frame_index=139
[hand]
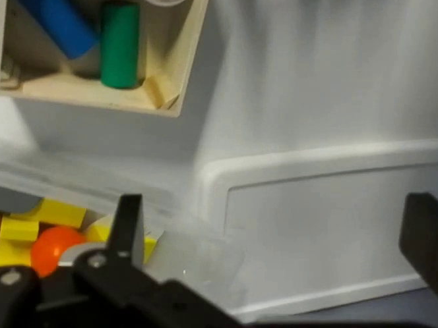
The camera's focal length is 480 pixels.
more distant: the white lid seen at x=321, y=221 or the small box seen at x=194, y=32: The white lid.
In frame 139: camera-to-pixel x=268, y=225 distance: 0.510 m.
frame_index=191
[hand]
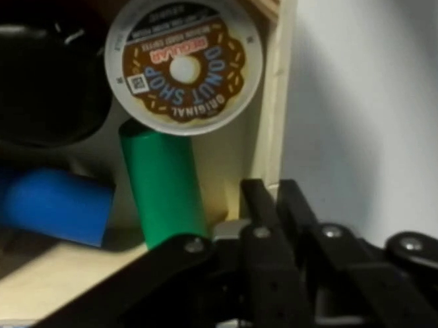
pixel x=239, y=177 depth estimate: 0.222 m.
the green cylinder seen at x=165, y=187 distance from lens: 0.195 m.
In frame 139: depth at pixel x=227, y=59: 0.421 m.
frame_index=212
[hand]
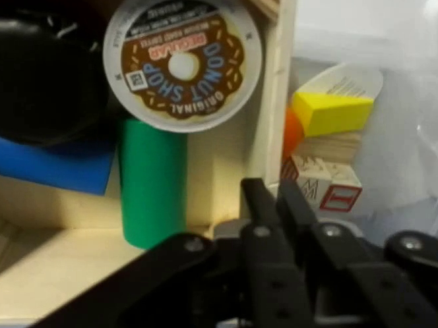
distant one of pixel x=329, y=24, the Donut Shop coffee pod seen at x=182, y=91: Pixel x=329, y=24.
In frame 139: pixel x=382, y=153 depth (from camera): 0.515 m.
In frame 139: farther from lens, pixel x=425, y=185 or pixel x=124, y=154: Pixel x=425, y=185.
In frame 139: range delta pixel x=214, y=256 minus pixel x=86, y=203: 0.089 m.
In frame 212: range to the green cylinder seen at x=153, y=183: 0.200 m.
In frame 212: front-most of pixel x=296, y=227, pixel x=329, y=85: Pixel x=296, y=227.
